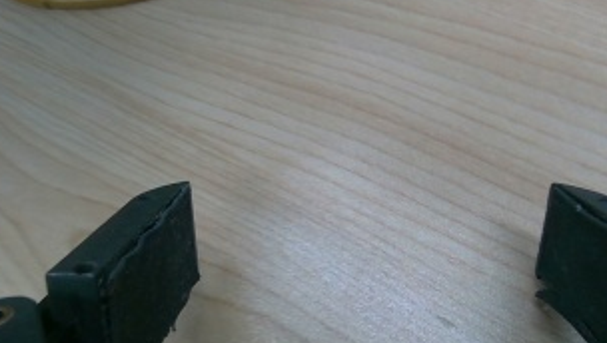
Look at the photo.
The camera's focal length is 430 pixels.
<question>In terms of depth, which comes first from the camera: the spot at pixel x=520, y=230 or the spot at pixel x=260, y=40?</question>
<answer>spot at pixel x=520, y=230</answer>
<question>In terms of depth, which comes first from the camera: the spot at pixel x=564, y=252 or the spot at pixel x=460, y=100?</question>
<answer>spot at pixel x=564, y=252</answer>
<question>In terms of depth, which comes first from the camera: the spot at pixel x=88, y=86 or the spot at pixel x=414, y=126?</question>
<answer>spot at pixel x=414, y=126</answer>
